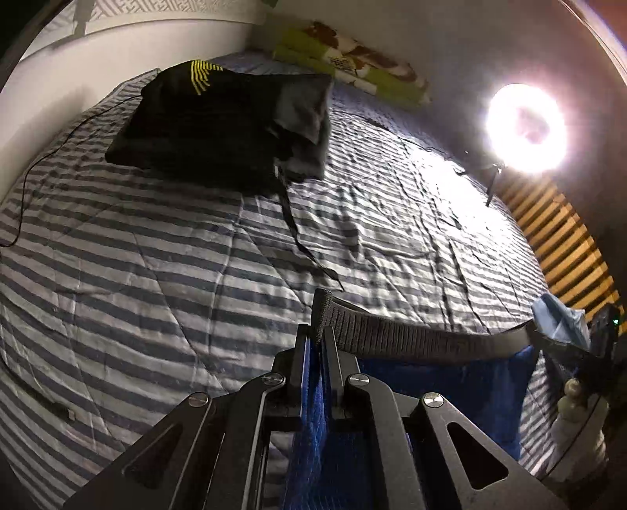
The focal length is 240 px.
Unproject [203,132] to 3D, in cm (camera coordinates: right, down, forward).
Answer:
(-10.9, -13.1, 19.0)

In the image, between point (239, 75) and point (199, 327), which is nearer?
point (199, 327)

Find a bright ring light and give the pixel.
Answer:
(527, 127)

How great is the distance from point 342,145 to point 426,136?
25.20 inches

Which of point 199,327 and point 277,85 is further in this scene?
point 277,85

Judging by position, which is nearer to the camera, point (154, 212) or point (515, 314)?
point (154, 212)

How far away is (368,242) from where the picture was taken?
0.290 m

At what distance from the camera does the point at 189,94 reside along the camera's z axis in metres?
0.183

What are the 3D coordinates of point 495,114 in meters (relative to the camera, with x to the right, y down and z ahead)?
(0.571, -0.481, 0.481)

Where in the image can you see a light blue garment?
[557, 317]

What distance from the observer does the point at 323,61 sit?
2.963 feet

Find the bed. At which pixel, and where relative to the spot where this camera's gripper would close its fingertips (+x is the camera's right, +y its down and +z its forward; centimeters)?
(156, 274), offset (-13.7, -2.8, 4.8)

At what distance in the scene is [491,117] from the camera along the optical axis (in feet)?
1.649

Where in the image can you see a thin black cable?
[46,156]

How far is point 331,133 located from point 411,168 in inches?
7.78

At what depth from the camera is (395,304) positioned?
0.254 meters

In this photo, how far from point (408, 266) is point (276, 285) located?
0.177m

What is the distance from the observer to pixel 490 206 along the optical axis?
636 millimetres

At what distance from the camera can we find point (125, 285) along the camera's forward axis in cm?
16.1

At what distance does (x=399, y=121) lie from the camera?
0.815 m

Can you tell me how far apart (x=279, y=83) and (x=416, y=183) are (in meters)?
0.345
